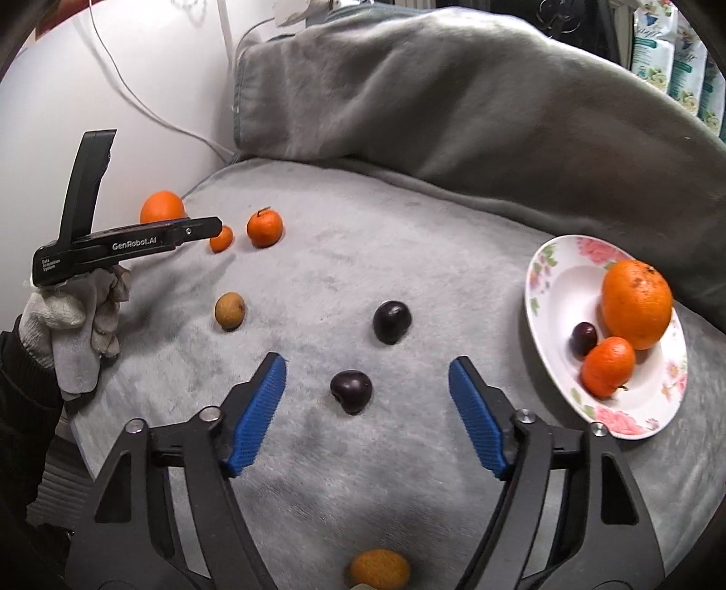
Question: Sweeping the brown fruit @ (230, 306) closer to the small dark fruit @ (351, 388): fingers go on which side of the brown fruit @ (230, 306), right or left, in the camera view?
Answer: left

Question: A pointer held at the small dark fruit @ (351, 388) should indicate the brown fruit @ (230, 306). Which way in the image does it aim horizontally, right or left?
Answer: left

